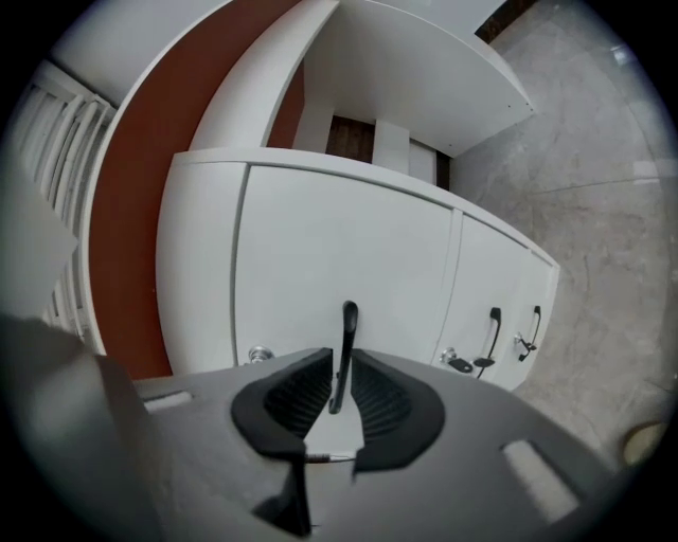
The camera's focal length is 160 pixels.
Input: The spot at [250, 237] is how far from the camera (m)? Leave out the unit.
Output: 0.105
Input: Which would the camera see as farther away: the spot at [410, 144] or the spot at [204, 202]?
Output: spot at [410, 144]
Input: Is the spot at [297, 142] located more distant from the camera compared to the spot at [225, 244]?
Output: yes
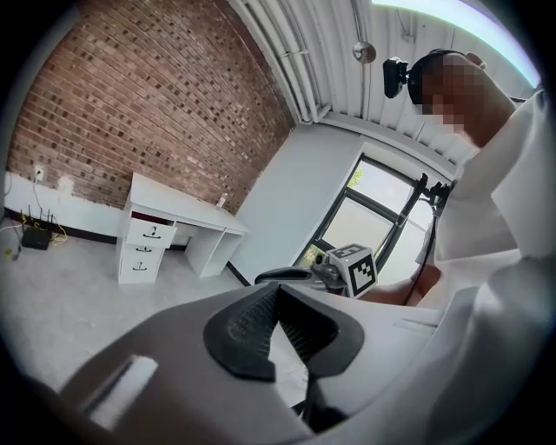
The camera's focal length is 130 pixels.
Input: The spot at [338, 129] is how far from the camera (m)? Leave out the unit.
Output: 1.750
Input: Which would the camera see as farther away: the desk seen at [178, 205] or the spot at [261, 241]?
Output: spot at [261, 241]
Input: Is the spot at [177, 195] located more distant from the camera compared to the spot at [385, 217]?
Output: no
